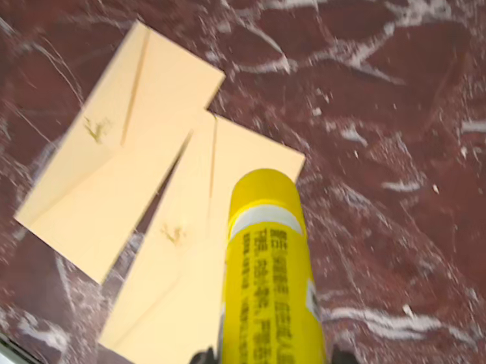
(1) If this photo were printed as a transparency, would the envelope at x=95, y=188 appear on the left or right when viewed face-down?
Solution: right
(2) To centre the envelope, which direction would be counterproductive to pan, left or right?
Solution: right
